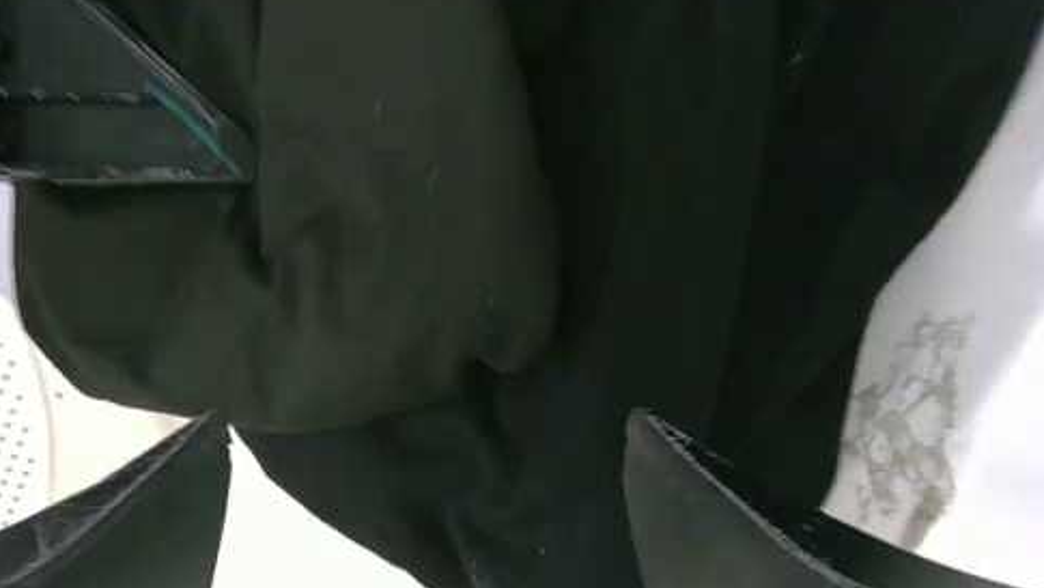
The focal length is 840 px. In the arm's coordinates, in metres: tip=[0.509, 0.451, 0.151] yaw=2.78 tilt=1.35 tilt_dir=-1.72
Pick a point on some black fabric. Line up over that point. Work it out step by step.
Black fabric: pixel (750, 20)
Going straight down, the gripper lands at: (603, 482)
Error right in the picture ≈ 0.057 m
Error up in the picture ≈ 0.082 m
Picture right, in the arm's axes = (cos(yaw), sin(yaw)) = (cos(2.78), sin(2.78)) = (-0.935, 0.354)
Picture up, in the arm's axes = (-sin(yaw), cos(yaw)) = (-0.354, -0.935)
Move = error right · picture right + error up · picture up = 0.057 · (-0.935, 0.354) + 0.082 · (-0.354, -0.935) = (-0.082, -0.056) m
New position = tip + move = (0.509, 0.451) + (-0.082, -0.056) = (0.427, 0.395) m
Length of the move = √((-0.082)² + (-0.056)²) = 0.099 m
Lined up before moving (within 0.02 m)? 0.099 ≥ 0.02, so no
